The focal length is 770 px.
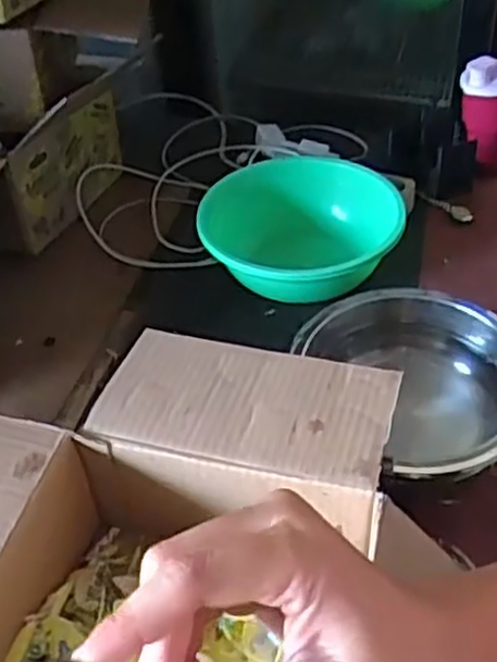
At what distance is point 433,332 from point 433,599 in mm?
525

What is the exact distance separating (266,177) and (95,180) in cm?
23.8

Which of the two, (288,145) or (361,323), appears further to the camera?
(288,145)

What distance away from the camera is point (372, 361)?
77.7cm

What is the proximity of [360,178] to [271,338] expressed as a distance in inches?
8.88

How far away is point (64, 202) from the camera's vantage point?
96.5cm

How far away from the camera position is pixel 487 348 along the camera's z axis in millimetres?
732

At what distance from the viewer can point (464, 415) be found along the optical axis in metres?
0.729

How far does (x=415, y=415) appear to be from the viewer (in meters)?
0.750

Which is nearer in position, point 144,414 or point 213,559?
point 213,559

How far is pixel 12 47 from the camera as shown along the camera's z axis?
867 millimetres

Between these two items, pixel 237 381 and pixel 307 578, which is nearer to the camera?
pixel 307 578

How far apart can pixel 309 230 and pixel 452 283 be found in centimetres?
19.8

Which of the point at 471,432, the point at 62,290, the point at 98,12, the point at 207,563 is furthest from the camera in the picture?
the point at 98,12

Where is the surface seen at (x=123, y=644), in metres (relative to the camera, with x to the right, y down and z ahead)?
(-0.033, 0.082, 0.206)

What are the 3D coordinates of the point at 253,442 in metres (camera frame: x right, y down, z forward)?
(0.004, 0.083, 0.577)

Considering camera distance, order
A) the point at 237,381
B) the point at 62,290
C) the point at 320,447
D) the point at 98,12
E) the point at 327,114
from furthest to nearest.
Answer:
the point at 327,114 > the point at 98,12 > the point at 62,290 > the point at 237,381 > the point at 320,447

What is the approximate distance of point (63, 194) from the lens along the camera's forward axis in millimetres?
963

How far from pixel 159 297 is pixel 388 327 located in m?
0.288

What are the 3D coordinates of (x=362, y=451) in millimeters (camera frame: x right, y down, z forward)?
(84, 88, 564)

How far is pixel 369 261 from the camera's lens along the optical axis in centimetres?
80.8

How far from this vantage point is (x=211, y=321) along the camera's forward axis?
906 mm

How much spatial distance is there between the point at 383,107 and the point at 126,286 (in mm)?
645
